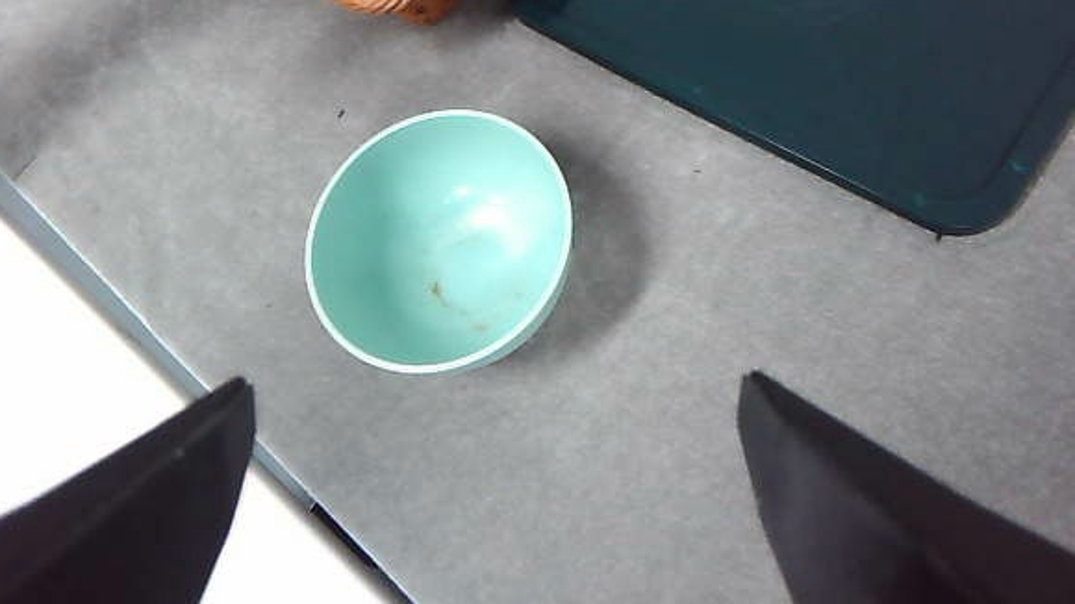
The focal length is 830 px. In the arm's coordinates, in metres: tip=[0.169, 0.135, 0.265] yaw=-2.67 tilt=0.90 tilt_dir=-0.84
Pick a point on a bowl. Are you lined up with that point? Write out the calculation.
Bowl: at (438, 241)
Going straight down, the gripper lands at: (688, 557)
Error right in the picture ≈ -0.104 m
Error up in the picture ≈ 0.143 m
Picture right, in the arm's axes = (cos(yaw), sin(yaw)) = (cos(-2.67), sin(-2.67)) = (-0.891, -0.454)
Picture up, in the arm's axes = (-sin(yaw), cos(yaw)) = (0.454, -0.891)
Move = error right × picture right + error up × picture up = -0.104 × (-0.891, -0.454) + 0.143 × (0.454, -0.891) = (0.158, -0.080) m
New position = tip + move = (0.169, 0.135) + (0.158, -0.080) = (0.327, 0.055) m
Length of the move = √(0.158² + (-0.080)²) = 0.177 m
Lined up (within 0.02 m)? 0.177 ≥ 0.02, so no
